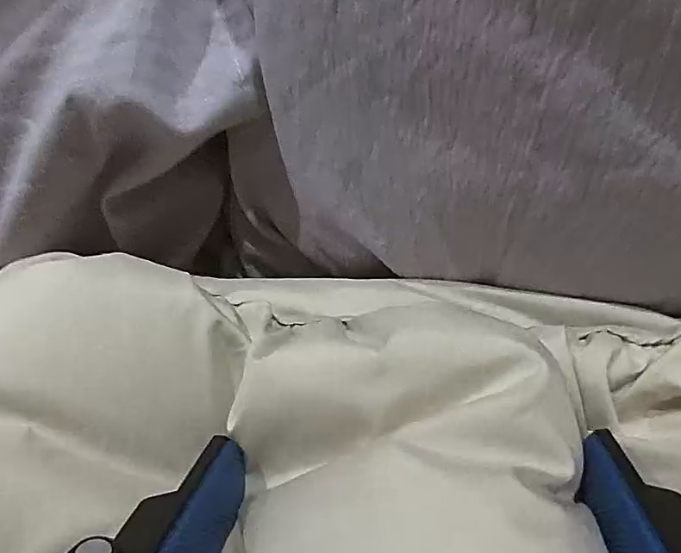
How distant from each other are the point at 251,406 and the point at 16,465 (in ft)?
0.206

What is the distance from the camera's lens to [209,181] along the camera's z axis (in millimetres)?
198

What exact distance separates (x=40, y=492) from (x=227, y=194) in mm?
132

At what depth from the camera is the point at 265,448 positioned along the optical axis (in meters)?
0.117

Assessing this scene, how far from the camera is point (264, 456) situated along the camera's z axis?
0.383ft

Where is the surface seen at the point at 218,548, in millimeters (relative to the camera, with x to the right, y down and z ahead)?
(-26, 55, 96)

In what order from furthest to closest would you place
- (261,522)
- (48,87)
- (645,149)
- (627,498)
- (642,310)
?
(48,87) → (642,310) → (645,149) → (261,522) → (627,498)

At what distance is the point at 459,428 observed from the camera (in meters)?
0.107

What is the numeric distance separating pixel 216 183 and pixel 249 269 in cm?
4.2

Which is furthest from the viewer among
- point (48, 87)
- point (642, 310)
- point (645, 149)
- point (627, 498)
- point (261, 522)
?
point (48, 87)

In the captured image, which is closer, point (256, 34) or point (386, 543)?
point (386, 543)

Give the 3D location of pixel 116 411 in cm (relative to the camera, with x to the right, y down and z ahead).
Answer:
(-5.6, 3.2, 11.9)

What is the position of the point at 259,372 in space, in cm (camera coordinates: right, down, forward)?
(-1.9, 2.2, 12.2)

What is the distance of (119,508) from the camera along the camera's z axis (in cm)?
10.8

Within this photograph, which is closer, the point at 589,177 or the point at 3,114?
the point at 589,177

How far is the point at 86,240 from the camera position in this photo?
201 millimetres

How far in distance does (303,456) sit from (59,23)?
0.177 meters

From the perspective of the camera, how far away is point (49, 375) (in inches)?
4.63

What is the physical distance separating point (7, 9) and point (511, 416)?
0.722 ft

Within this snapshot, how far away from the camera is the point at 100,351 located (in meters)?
0.123

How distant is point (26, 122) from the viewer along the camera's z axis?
0.175 metres

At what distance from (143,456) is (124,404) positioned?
1.4 centimetres

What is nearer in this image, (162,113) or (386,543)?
(386,543)
